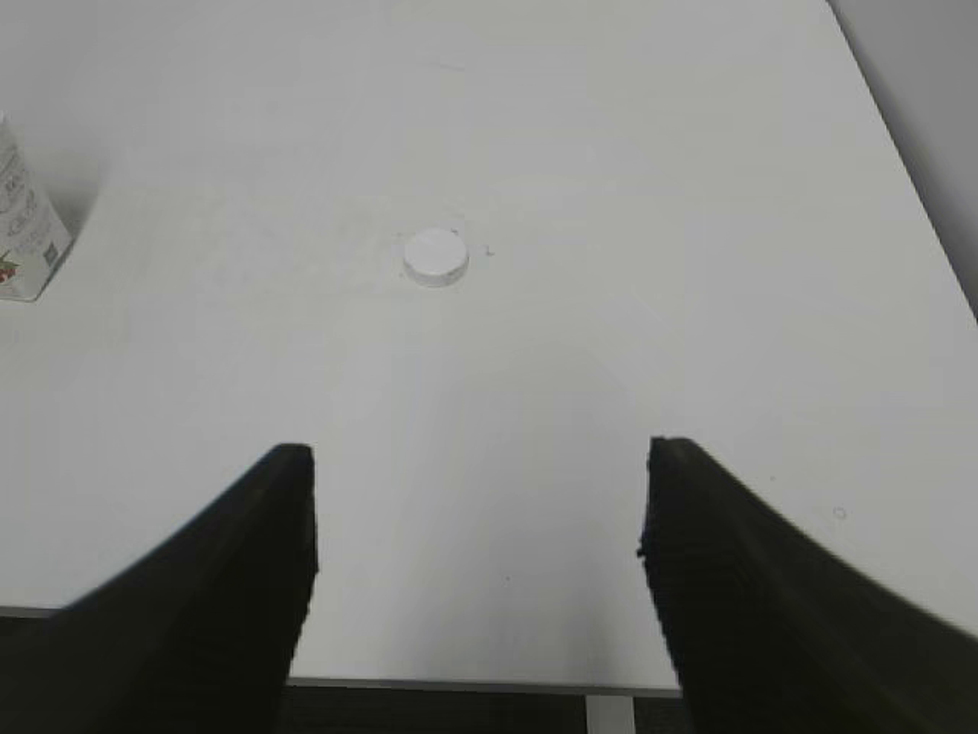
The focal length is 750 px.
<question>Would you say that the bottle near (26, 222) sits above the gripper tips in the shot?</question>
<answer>yes</answer>
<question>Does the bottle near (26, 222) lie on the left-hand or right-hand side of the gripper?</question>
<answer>left</answer>
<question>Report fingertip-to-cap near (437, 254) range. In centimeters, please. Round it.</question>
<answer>35</answer>
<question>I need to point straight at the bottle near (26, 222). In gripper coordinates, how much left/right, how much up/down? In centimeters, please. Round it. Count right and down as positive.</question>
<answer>-24, 4</answer>
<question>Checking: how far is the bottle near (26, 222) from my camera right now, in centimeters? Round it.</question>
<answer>41</answer>
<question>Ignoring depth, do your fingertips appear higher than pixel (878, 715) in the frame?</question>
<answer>yes</answer>
